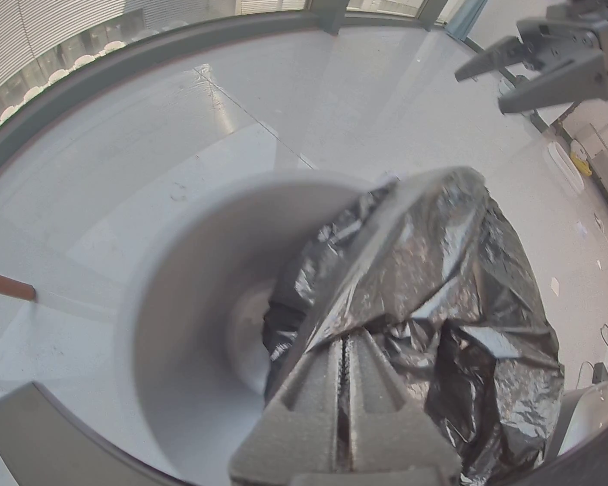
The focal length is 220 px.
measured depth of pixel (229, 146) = 0.417 meters
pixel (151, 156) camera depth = 0.373 meters
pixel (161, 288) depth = 0.116 meters
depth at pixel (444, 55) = 1.073 meters
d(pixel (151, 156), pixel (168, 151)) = 0.034 meters
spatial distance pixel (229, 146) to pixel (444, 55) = 1.734 meters
